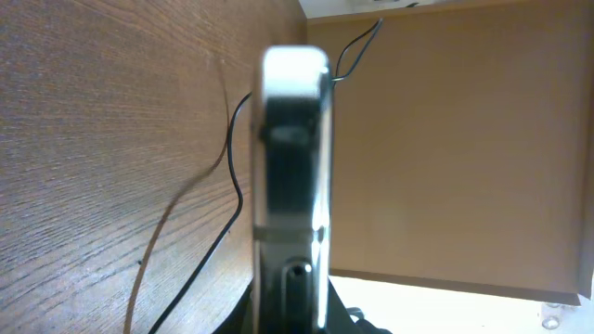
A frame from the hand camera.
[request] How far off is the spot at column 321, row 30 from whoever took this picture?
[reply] Approx. 36.8 inches
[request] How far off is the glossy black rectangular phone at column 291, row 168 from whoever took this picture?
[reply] Approx. 2.2 inches
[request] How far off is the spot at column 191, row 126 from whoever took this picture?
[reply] Approx. 11.0 inches
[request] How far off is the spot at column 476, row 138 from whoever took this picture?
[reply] Approx. 34.2 inches
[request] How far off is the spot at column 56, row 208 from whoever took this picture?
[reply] Approx. 6.0 inches
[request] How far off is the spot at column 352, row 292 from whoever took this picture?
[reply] Approx. 41.8 inches
